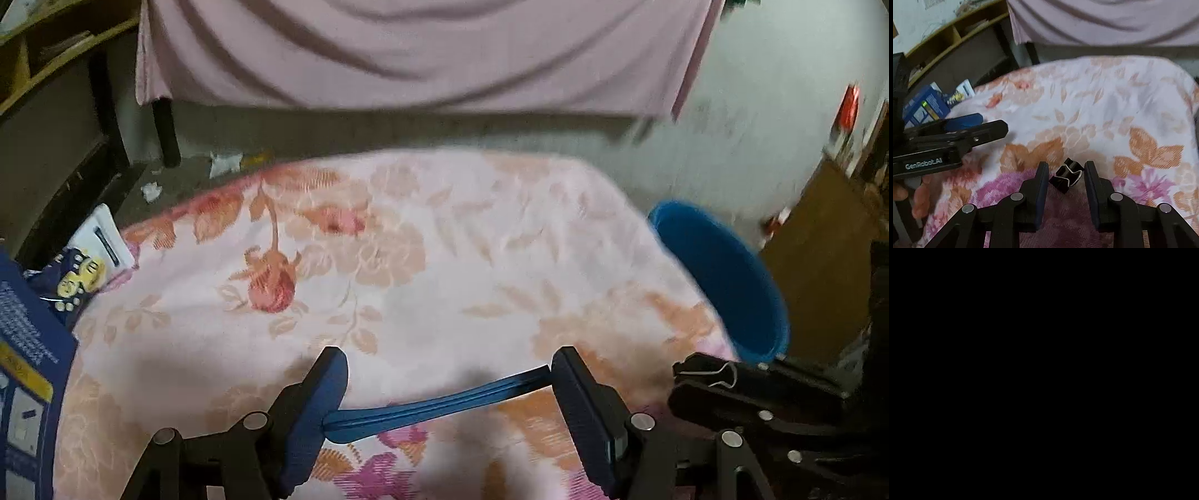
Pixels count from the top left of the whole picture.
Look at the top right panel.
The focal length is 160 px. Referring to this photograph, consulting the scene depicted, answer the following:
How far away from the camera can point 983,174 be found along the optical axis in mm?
159

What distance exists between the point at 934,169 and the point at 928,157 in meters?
0.011

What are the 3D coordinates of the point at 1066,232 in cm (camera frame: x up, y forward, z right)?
(-8.0, 9.9, 1.3)

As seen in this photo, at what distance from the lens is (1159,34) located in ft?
2.021

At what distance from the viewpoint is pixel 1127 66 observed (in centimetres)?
21.5

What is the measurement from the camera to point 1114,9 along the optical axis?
668 mm

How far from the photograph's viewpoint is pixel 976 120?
0.217 m

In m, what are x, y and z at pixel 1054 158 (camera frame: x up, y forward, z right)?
(-0.033, 0.153, 0.008)

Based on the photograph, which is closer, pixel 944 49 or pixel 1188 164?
pixel 1188 164

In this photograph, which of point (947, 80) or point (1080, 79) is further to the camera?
point (947, 80)

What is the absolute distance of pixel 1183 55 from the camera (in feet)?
2.194

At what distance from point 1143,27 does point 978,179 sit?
0.959 metres

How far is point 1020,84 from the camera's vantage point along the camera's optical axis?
0.956 ft

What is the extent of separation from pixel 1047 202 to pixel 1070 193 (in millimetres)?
20

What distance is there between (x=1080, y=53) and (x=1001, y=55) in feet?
2.492

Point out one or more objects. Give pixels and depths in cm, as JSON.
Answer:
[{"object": "black binder clip", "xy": [1069, 175], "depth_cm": 11.6}]

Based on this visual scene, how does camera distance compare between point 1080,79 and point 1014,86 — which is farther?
point 1014,86

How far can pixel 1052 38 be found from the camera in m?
0.983
